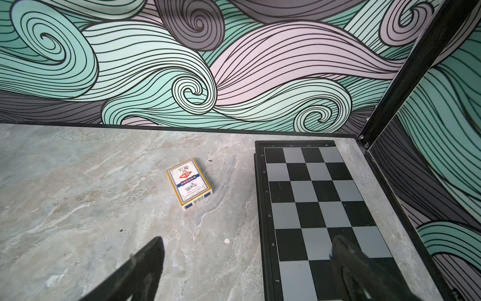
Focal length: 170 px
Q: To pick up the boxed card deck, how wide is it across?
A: roughly 2.2 in
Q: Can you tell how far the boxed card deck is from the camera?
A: It's 12.7 in away.
